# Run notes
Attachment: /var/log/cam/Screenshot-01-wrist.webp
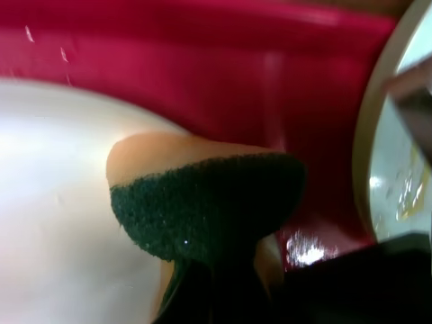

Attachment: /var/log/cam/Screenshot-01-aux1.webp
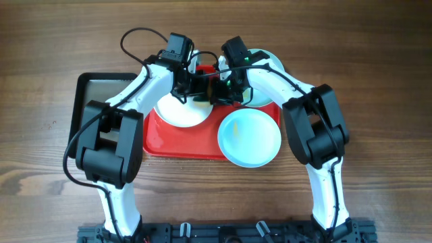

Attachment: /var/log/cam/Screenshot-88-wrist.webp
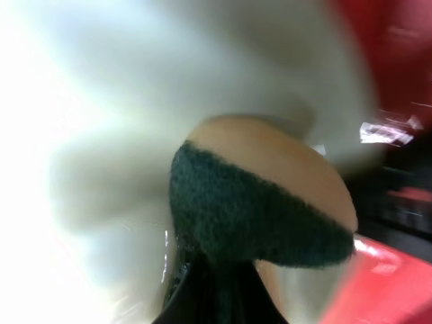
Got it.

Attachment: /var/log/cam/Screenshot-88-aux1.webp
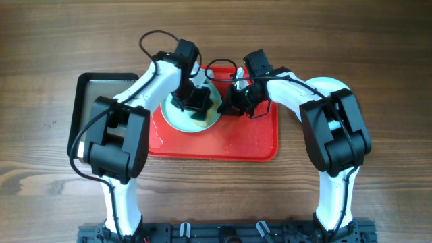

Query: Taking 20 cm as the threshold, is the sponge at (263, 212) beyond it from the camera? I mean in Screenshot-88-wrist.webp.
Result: No
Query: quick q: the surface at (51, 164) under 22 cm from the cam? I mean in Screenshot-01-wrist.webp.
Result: Yes
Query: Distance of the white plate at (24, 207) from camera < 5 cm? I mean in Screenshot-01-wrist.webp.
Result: No
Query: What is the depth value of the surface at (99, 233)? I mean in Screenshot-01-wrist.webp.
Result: Close to 11.9 cm.
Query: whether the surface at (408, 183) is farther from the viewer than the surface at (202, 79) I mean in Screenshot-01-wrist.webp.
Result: Yes
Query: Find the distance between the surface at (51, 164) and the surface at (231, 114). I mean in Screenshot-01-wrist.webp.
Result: They're about 7.2 cm apart.
